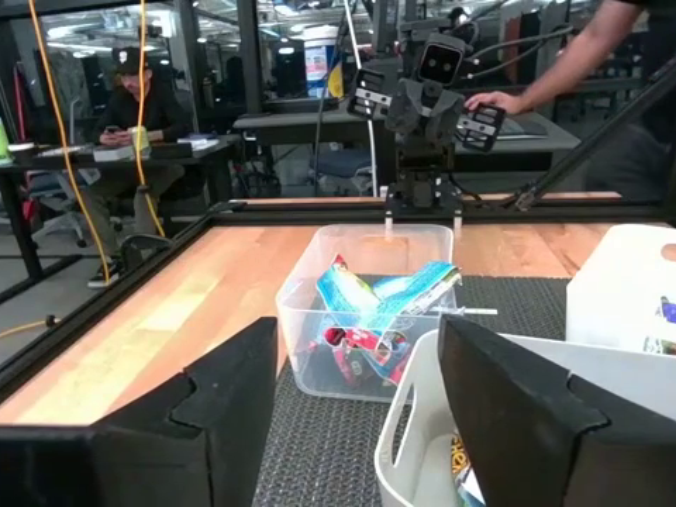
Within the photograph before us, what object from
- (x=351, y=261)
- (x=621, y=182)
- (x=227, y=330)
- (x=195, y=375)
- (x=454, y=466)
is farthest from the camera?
(x=621, y=182)

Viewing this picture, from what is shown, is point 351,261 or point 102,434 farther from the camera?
point 351,261

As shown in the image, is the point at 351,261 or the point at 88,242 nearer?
the point at 351,261

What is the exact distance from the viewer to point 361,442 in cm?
31.8

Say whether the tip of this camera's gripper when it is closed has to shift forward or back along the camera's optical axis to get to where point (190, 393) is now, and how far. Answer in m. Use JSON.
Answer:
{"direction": "back", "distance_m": 0.045}

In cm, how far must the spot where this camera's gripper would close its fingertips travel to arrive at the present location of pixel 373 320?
21.7

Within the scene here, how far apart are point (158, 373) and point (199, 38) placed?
8.796 feet

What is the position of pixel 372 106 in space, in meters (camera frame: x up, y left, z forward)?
(0.182, -0.041, 0.567)

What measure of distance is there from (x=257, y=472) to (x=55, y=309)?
3092 millimetres

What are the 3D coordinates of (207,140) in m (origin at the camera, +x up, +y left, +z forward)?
(0.594, 0.686, 2.353)

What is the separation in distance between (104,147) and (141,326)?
2015 mm

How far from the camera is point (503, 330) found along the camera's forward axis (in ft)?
1.470

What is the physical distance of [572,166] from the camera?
2.372ft

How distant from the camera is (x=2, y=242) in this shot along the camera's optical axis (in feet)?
12.625

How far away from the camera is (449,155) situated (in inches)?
27.72

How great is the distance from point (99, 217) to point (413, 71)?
7.924 ft

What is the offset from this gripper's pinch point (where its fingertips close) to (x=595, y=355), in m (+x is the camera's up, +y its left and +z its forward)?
(-0.040, -0.146, 0.164)

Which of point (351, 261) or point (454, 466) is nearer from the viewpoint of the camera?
point (454, 466)

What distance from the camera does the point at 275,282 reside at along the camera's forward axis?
57.2cm

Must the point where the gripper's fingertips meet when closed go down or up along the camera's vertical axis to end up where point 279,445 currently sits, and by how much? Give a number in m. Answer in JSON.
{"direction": "down", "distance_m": 0.115}

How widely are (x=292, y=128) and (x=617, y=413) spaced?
1097 millimetres

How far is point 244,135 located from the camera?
1.181m

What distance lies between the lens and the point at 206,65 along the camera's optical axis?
2.682 m

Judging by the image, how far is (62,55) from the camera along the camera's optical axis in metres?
2.374

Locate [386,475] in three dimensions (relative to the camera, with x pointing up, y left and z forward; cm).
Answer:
(-9.9, -2.1, 20.3)

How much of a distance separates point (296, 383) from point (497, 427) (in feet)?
1.053

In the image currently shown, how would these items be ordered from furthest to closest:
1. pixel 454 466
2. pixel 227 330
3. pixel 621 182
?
1. pixel 621 182
2. pixel 227 330
3. pixel 454 466
